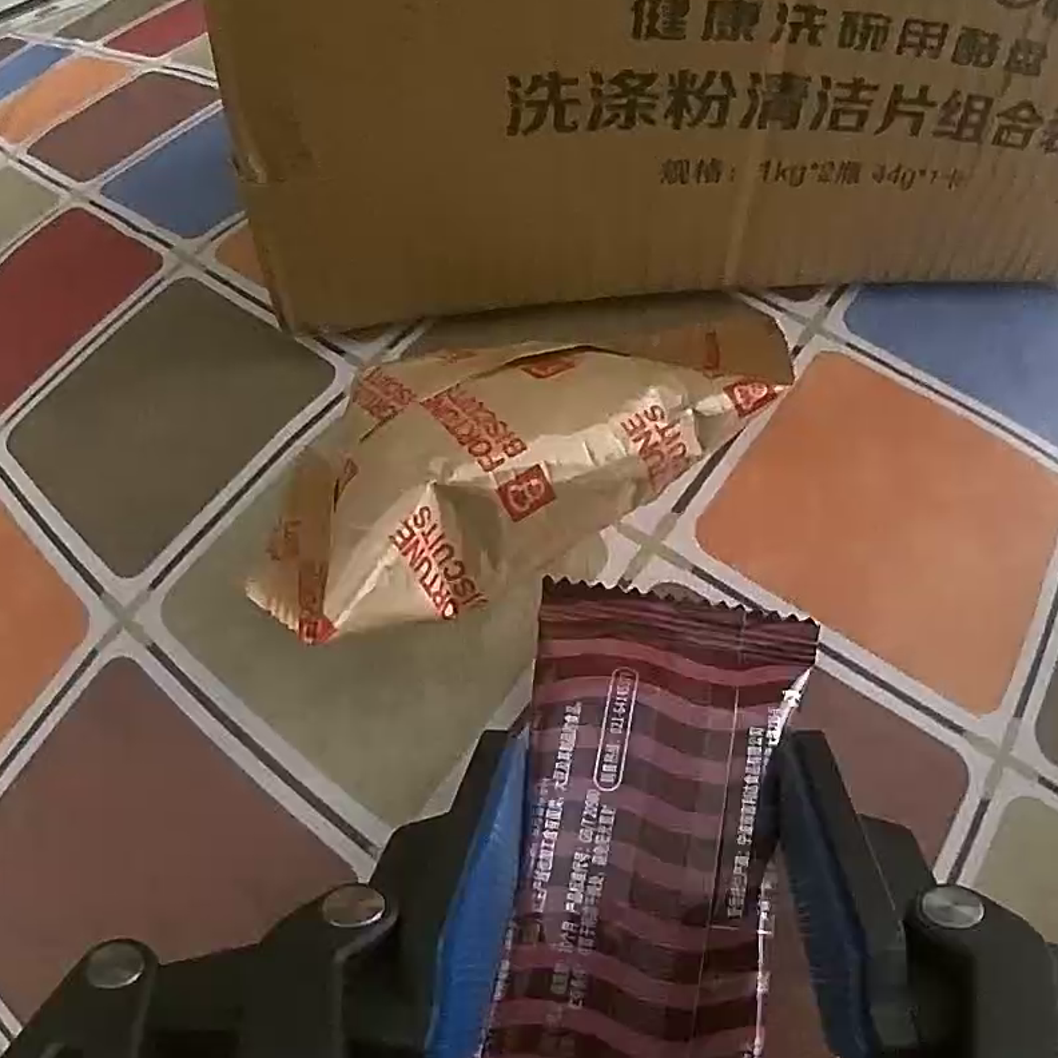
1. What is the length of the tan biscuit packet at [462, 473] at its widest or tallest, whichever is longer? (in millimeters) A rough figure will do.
68 mm
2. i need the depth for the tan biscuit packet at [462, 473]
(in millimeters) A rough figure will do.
103 mm
